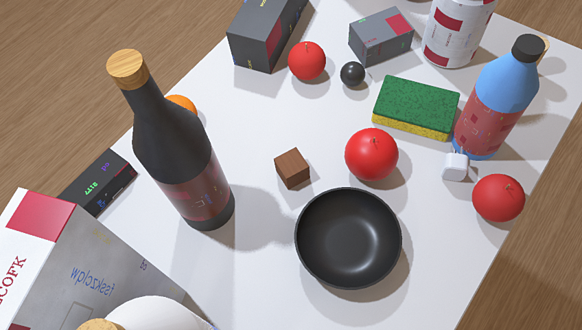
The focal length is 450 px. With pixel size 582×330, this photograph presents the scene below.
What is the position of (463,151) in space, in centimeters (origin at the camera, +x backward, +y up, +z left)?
(-62.9, 1.9, -24.4)

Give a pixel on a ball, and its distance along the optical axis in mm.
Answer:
[352,73], 677 mm

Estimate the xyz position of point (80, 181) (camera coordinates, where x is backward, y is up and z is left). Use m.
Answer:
(-0.619, -0.022, 0.293)

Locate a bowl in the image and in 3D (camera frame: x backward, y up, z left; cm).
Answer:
(348, 238), at (-58.9, -9.8, -7.6)

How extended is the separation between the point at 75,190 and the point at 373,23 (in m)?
0.51

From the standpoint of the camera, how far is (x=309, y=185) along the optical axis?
0.63 m

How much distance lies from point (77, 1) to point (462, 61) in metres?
1.88

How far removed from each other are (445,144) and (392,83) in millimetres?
119

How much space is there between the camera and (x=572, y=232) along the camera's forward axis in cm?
136.3

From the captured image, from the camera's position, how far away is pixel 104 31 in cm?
189.5

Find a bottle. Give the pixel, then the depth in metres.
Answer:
[173, 146], 0.434 metres

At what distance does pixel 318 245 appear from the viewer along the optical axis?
23.08 inches

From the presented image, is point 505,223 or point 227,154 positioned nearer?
point 505,223

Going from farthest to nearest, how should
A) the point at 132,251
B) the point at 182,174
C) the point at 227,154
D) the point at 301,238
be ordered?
the point at 227,154, the point at 301,238, the point at 182,174, the point at 132,251

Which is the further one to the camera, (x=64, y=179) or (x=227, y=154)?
(x=64, y=179)

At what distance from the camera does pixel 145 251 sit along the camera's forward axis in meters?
0.60

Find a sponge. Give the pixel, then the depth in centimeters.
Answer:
(416, 108), 64.8 centimeters

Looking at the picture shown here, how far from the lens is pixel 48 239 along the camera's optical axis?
308mm

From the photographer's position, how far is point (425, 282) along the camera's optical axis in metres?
0.56

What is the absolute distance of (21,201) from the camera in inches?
12.73

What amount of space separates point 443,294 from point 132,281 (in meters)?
0.36
